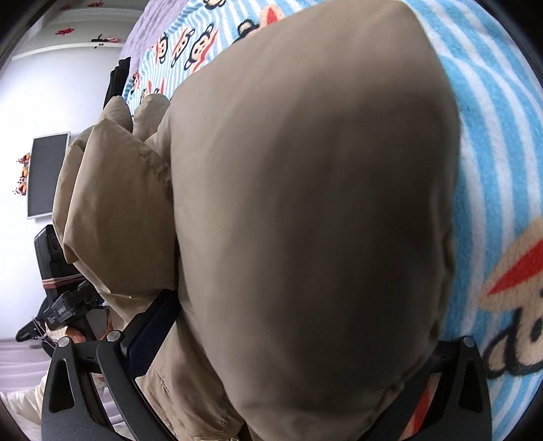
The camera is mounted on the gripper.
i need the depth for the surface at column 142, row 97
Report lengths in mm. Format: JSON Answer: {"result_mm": 334}
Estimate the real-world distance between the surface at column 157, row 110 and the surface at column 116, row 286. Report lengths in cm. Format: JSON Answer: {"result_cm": 19.5}
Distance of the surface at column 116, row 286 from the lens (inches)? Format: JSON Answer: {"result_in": 3.3}
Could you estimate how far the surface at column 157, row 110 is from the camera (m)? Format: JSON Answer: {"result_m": 0.181}
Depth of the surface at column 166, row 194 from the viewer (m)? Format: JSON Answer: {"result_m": 0.089}
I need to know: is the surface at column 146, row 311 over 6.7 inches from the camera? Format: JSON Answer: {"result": false}
